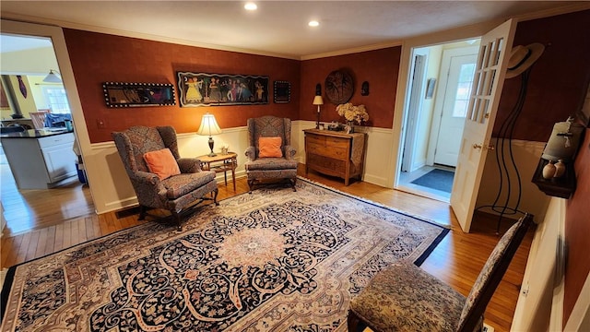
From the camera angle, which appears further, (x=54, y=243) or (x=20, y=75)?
(x=20, y=75)

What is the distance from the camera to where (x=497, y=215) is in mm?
2854

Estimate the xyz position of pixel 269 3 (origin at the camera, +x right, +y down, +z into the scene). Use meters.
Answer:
(-0.21, -1.32, 1.92)

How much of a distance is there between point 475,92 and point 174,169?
3.63 m

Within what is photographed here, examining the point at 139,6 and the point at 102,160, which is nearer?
the point at 139,6

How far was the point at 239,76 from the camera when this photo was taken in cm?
391

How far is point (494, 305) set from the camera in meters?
1.67

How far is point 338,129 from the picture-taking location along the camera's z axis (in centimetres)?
413

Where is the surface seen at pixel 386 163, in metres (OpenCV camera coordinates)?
(1.47, -0.04, 3.80)

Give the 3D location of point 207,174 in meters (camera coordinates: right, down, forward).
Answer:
(-1.09, 0.11, 2.97)

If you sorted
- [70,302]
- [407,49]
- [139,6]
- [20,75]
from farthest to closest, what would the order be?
[20,75], [407,49], [139,6], [70,302]

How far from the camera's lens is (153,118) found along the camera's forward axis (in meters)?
3.21

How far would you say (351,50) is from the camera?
3850 mm

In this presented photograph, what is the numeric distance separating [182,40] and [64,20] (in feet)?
3.92

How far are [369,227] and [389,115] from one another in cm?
188

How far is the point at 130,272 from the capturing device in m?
1.96

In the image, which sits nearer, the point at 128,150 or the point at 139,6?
the point at 139,6

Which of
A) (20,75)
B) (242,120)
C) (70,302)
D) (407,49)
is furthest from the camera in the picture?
(20,75)

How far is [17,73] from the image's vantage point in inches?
209

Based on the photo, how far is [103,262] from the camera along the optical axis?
2084 millimetres

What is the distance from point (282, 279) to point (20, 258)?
7.88 feet

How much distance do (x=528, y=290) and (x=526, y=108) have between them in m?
2.04

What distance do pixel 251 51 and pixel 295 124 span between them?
5.48ft
